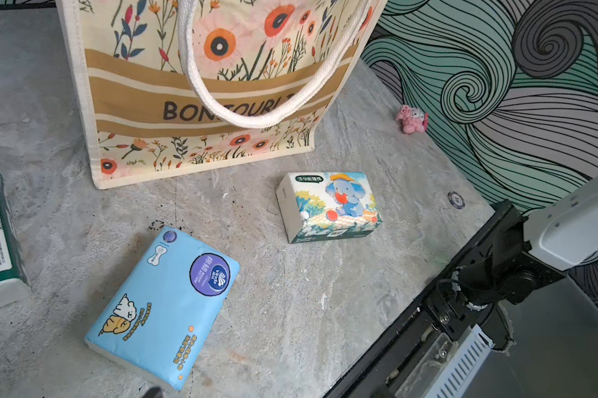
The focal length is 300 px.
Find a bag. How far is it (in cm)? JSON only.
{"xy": [265, 26], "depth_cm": 28.0}
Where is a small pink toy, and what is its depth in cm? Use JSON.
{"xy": [415, 119], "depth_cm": 66.6}
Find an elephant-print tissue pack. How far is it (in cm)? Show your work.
Pixel: (328, 207)
Endpoints: (280, 209), (375, 200)
Apparent size = √((375 - 280)² + (209 - 200)²) = 95 px
Physical size ≈ 14.7 cm
Distance from the camera = focal length × physical size / apparent size = 300 × 14.7 / 95 = 46.4 cm
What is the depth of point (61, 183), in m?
0.386
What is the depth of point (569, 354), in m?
0.541
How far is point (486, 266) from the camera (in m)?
0.462
